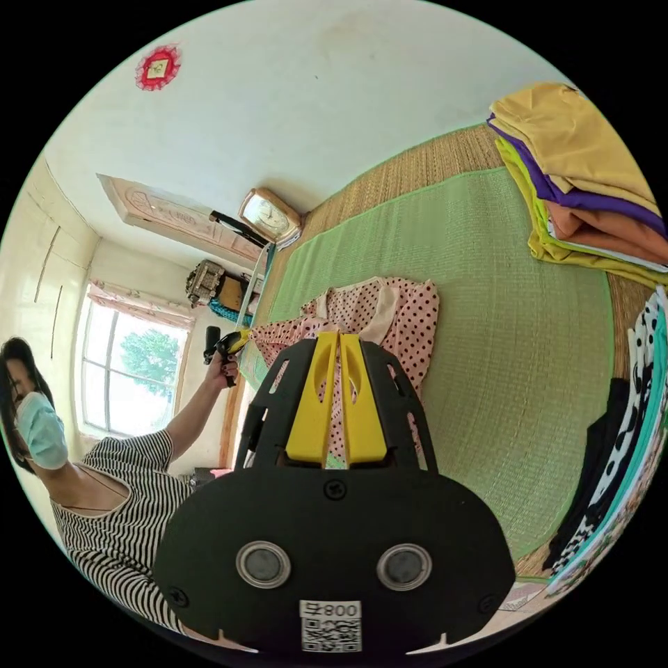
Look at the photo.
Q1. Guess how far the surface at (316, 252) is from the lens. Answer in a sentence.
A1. The estimated depth of the surface at (316, 252) from the camera is 0.760 m.

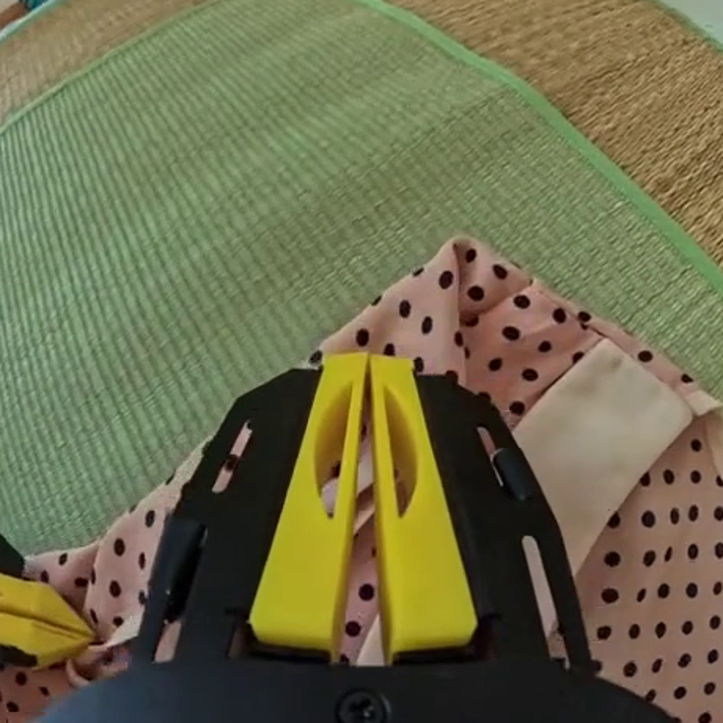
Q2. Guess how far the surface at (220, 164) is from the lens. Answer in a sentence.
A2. The estimated depth of the surface at (220, 164) from the camera is 0.252 m.

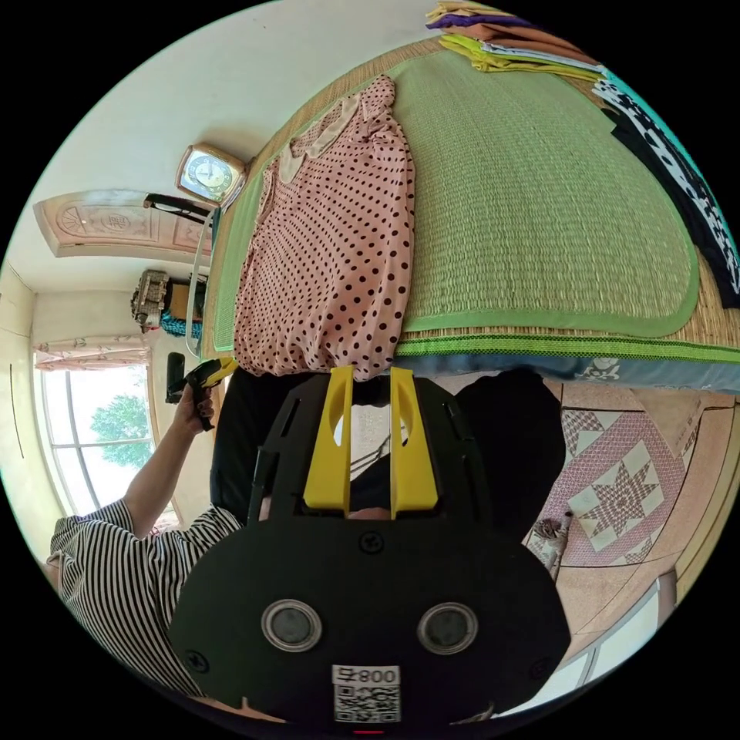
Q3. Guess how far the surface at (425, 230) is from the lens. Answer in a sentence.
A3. The estimated depth of the surface at (425, 230) from the camera is 0.185 m.

